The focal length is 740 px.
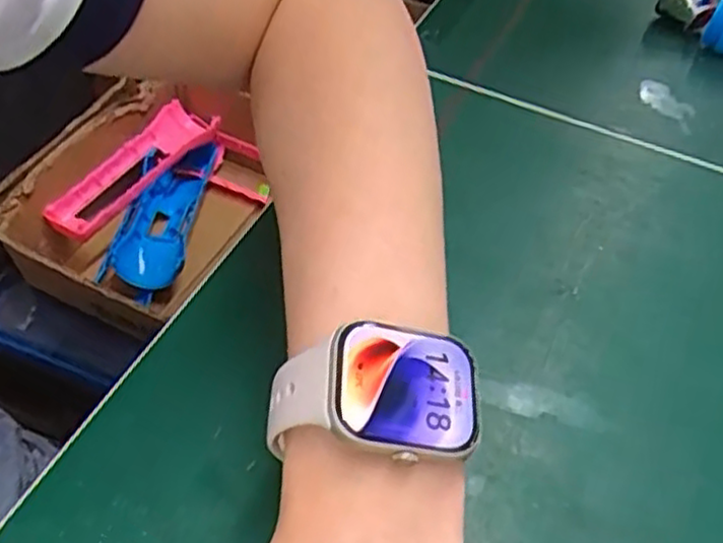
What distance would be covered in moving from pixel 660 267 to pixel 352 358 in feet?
0.75

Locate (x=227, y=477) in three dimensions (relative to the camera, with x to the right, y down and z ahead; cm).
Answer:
(-5.4, 8.4, 29.8)

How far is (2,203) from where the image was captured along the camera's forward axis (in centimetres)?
52.5

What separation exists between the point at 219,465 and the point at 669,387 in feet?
0.66

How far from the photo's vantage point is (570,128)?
0.45 m

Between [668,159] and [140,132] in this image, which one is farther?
[140,132]

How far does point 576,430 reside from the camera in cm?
32.2

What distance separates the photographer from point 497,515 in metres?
0.30

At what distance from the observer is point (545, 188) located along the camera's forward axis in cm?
41.8

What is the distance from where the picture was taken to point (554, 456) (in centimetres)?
31.3

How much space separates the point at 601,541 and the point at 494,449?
0.06m

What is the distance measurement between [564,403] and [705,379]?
6.7 cm

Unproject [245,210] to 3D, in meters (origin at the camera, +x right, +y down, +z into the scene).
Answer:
(-0.102, -0.053, 0.647)

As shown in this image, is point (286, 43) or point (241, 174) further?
point (241, 174)

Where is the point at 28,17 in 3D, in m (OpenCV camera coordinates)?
(-0.103, -0.078, 0.230)

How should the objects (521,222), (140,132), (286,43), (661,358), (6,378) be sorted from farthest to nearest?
(140,132) → (6,378) → (521,222) → (661,358) → (286,43)

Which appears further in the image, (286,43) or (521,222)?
(521,222)

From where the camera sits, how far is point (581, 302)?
0.36m

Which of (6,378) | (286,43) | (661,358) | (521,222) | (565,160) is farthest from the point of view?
(6,378)

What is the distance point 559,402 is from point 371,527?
0.15 meters

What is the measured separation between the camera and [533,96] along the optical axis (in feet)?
1.53

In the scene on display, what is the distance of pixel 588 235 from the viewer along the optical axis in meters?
0.39

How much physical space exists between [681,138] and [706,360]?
166 millimetres
